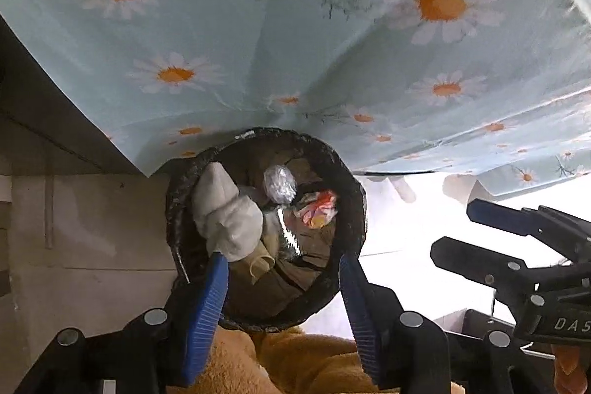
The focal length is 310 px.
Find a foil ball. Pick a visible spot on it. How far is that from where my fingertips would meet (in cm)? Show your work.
Where the fingertips would meet: at (285, 264), depth ~ 13.1 cm
Foil ball: at (279, 182), depth ~ 43.0 cm
Ahead = object depth - fingertip depth = 43.0 - 13.1 = 29.9 cm
Right of the fingertips ~ -0.8 cm
Down from the fingertips ~ -3.7 cm
Distance = sqrt(ahead**2 + right**2 + down**2) = sqrt(29.9**2 + (-0.8)**2 + (-3.7)**2) = 30.1 cm
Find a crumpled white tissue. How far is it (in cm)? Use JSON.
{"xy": [228, 215], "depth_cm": 37.0}
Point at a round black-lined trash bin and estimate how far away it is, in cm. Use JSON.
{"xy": [180, 200], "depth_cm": 31.8}
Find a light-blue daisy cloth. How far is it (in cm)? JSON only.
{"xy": [285, 2], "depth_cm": 11.0}
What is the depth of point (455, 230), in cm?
114.0
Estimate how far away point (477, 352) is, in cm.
6.3
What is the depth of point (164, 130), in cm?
29.2
